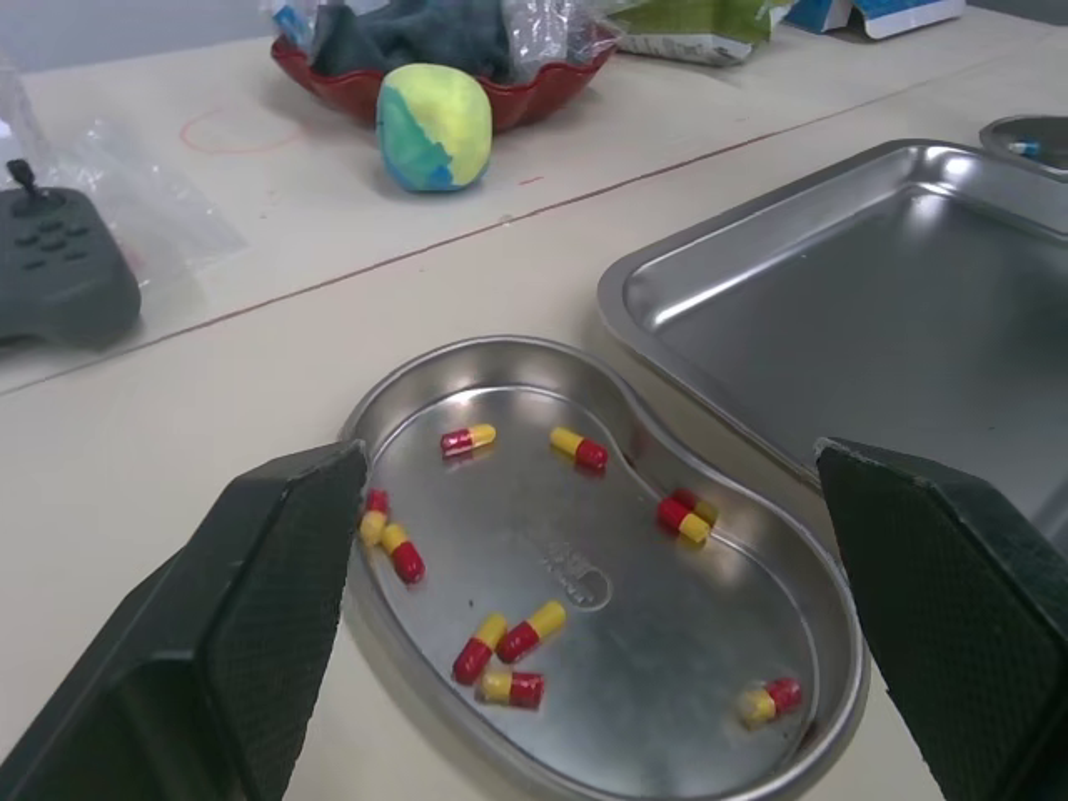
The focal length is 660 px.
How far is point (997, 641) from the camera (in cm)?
6.3
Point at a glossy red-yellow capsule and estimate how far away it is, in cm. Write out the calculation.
Location: (409, 566)
Endpoints: (388, 527), (417, 581)
Span in the image = √((417 - 388)² + (581 - 527)²) = 61 px
True span ≈ 2.0 cm
Depth = focal length × true span / span in the image = 660 × 2.0 / 61 = 21.6 cm
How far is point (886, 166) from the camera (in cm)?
39.2
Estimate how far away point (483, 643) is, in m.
0.182
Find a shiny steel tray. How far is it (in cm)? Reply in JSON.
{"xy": [673, 626], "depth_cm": 19.1}
